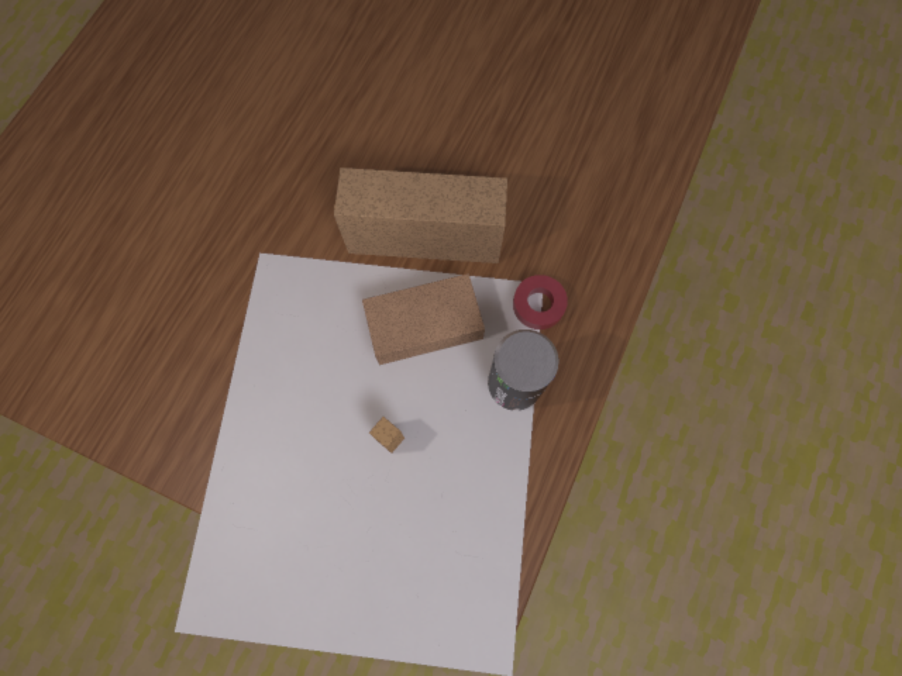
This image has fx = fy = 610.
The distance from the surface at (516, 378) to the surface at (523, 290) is 170 mm.
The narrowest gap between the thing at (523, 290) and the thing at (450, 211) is 42 mm.
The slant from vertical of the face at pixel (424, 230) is 0 deg.
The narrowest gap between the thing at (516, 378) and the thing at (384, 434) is 114 mm.
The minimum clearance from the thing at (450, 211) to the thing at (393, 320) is 34 mm.
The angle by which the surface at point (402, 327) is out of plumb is 90 deg.
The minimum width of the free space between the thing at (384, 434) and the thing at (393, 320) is 74 mm.
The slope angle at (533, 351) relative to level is 0 deg.
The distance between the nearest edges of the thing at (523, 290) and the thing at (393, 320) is 47 mm.
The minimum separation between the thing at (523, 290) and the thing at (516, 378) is 41 mm.
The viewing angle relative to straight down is 17 deg.
